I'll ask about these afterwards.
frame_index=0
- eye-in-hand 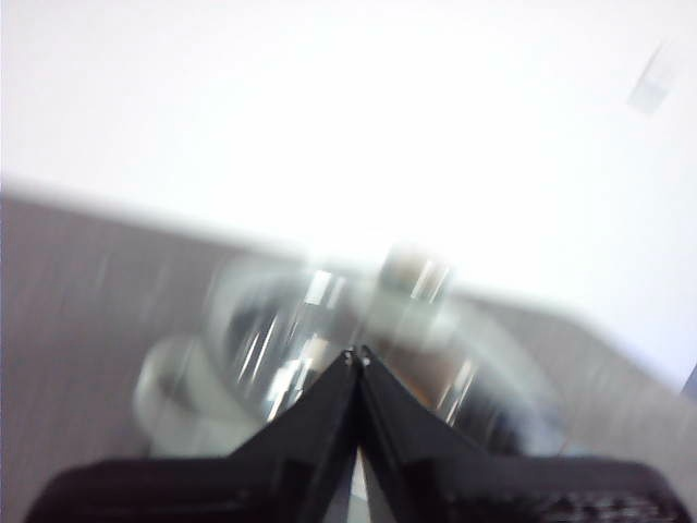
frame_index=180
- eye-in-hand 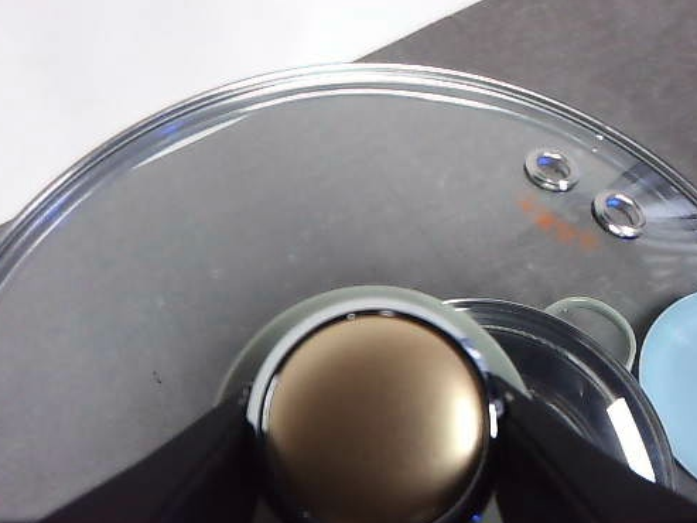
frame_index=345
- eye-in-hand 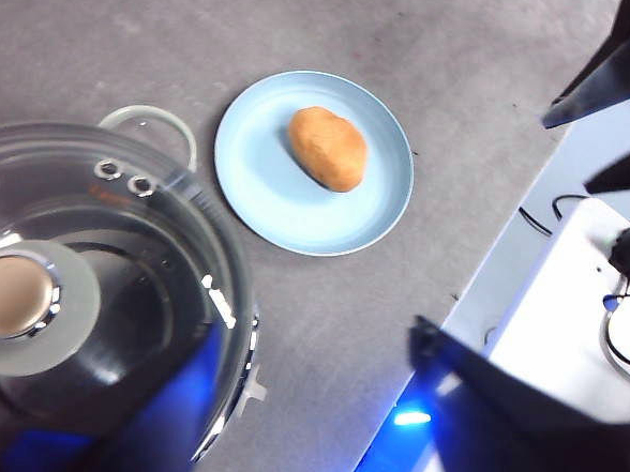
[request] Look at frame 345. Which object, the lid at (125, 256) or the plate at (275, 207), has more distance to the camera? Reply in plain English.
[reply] The plate, I'd say.
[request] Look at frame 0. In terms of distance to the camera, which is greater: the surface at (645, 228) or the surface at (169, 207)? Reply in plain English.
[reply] The surface at (645, 228) is further away.
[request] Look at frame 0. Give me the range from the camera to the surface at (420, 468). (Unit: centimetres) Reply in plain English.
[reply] Approximately 6.1 centimeters.
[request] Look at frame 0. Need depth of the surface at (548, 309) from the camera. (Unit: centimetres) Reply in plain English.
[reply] 106.9 centimeters, roughly.
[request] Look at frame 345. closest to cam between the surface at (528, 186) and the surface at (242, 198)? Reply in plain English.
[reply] The surface at (242, 198) is nearer.
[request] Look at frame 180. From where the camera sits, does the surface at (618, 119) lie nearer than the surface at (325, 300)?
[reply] No.
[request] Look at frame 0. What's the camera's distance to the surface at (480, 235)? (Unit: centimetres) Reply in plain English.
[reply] 101.3 centimeters.
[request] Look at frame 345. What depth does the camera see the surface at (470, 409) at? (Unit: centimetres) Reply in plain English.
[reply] Roughly 7.5 centimeters from the viewpoint.
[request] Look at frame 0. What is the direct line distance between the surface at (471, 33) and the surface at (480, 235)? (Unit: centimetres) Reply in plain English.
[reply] ~38.2 centimeters
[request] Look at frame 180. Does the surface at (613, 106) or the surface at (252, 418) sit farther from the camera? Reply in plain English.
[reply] Probably the surface at (613, 106).
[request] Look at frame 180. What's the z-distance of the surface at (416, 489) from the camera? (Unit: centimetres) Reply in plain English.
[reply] Close to 10.0 centimeters.
